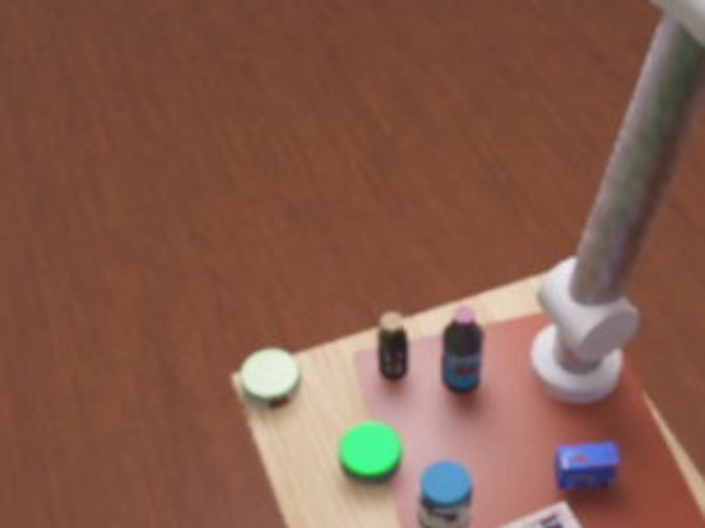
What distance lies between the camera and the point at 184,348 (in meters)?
2.61

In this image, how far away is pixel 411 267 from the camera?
2762mm

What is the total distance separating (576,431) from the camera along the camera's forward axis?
53.60 inches

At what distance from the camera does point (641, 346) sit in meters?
2.54

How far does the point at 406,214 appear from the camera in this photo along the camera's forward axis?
2.90m

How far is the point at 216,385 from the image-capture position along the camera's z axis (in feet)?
8.29

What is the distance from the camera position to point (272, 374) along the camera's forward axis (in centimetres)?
141.5

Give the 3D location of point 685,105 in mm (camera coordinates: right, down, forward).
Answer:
(351, -167, 1067)

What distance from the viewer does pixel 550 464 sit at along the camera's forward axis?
4.360ft

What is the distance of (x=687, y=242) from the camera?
109.19 inches
